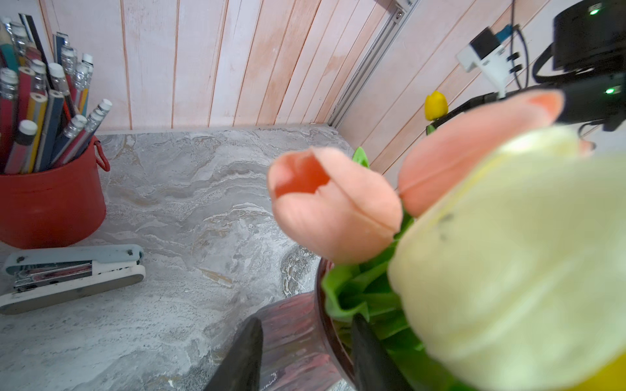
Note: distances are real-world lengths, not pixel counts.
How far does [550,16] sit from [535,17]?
2.3 cm

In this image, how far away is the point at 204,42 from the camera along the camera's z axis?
0.365m

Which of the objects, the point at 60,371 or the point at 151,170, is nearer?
the point at 60,371

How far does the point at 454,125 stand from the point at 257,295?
317 millimetres

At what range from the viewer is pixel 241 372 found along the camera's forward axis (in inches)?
2.54

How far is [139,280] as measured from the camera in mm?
256

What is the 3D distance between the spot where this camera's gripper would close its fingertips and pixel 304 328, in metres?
0.078

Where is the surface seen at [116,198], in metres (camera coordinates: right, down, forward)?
(-0.264, -0.002, 0.304)

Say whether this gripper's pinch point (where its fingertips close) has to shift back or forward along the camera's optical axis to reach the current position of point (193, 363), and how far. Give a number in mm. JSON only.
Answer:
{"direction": "forward", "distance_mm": 147}

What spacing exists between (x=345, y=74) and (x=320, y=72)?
0.378 feet

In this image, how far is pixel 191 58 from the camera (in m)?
0.370

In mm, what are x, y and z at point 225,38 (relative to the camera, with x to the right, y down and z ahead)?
(-143, -264, 381)

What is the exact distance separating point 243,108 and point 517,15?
25.04 inches

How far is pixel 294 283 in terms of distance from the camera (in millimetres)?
355

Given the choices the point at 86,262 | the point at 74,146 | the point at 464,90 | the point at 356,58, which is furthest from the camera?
the point at 356,58

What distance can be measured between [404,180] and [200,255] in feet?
1.026

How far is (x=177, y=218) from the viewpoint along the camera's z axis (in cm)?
32.8

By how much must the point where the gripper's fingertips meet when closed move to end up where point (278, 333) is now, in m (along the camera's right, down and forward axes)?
(-0.025, 0.055, 0.091)

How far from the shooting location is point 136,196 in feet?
1.042

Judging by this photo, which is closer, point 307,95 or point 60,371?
point 60,371

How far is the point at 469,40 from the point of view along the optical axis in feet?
1.764

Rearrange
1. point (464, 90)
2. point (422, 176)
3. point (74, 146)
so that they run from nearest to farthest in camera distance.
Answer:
1. point (422, 176)
2. point (74, 146)
3. point (464, 90)

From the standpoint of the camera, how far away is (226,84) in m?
0.443

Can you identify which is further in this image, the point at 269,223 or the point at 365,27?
the point at 365,27

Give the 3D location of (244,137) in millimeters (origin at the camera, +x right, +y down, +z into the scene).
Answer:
(-145, -135, 505)

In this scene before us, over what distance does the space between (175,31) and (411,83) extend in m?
0.593

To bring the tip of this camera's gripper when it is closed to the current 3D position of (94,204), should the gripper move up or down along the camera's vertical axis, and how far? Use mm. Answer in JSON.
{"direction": "up", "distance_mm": 46}
